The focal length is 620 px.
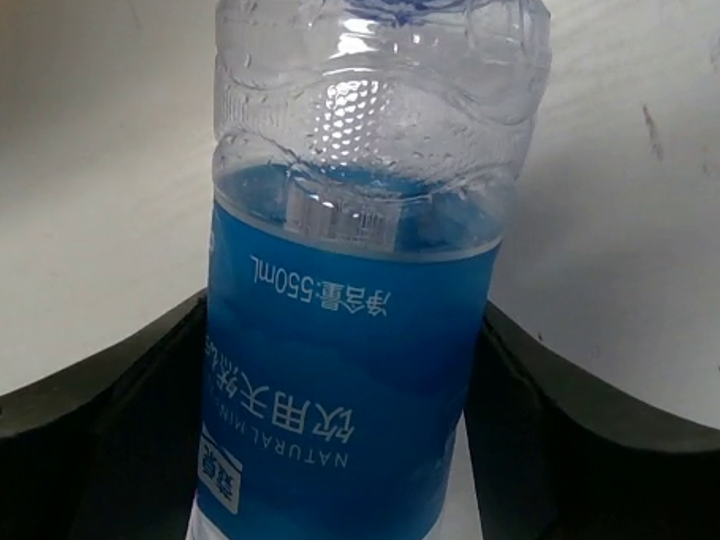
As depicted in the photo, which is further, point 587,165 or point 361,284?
point 587,165

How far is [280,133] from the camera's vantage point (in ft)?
0.37

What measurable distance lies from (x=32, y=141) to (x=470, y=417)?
0.17 metres

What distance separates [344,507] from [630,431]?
6.4cm

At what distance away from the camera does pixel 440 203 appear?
0.359 feet

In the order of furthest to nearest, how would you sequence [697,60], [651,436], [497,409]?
[697,60] > [497,409] > [651,436]

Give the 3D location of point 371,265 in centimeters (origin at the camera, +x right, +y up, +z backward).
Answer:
(0.2, 0.1, -10.3)

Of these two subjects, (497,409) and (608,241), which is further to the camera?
(608,241)

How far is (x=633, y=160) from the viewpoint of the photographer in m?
0.17

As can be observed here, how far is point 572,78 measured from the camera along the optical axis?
165 mm

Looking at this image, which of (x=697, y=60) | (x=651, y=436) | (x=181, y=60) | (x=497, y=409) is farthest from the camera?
(x=181, y=60)

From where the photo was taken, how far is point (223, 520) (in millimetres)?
125

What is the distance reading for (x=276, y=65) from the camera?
0.381ft

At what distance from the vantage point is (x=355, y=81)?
11.1cm

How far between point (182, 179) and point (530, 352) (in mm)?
131

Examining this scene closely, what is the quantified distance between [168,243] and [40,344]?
0.06 metres

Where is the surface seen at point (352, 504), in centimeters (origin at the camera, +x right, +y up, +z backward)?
(-0.1, -4.4, -11.8)

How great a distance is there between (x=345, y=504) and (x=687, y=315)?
113mm

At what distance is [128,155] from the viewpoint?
0.20m

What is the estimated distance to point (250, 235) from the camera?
108 millimetres

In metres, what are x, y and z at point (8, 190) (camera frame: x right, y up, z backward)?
(-0.119, 0.027, -0.208)

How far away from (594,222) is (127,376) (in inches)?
5.13

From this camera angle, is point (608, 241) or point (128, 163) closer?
point (608, 241)
